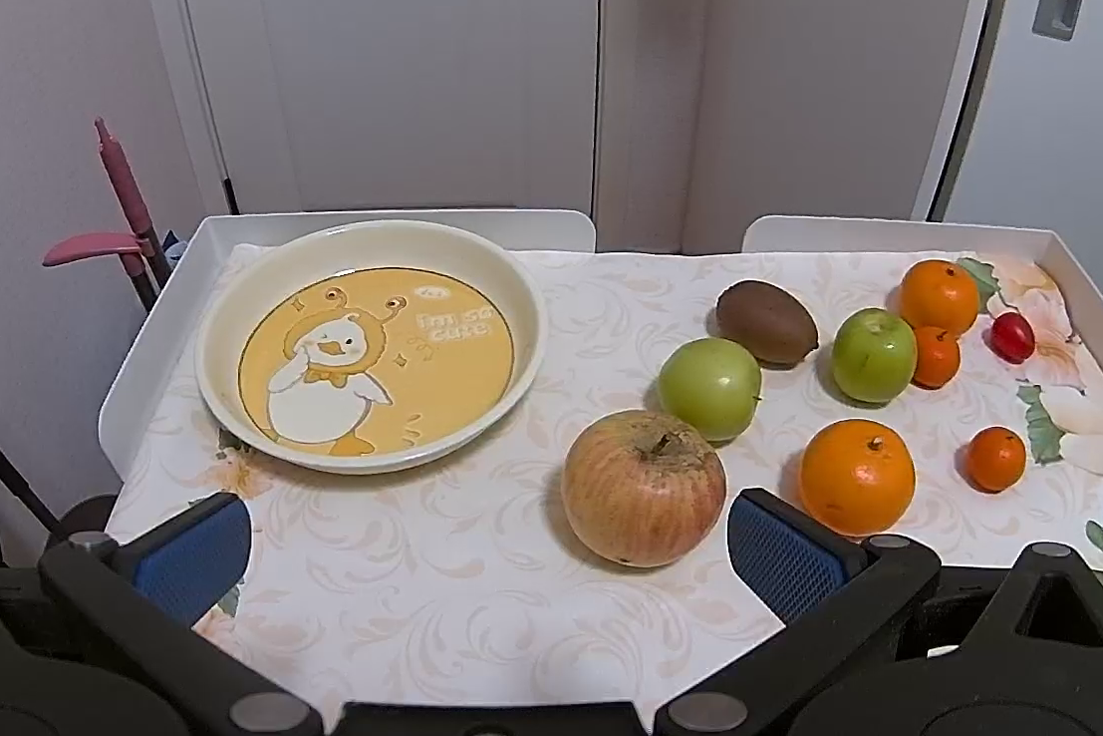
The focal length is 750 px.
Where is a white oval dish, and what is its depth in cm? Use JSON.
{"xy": [386, 244], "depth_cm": 49.0}
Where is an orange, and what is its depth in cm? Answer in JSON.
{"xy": [856, 469], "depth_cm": 31.6}
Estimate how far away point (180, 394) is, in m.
0.41
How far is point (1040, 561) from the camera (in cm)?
7.8
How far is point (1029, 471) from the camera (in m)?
0.35
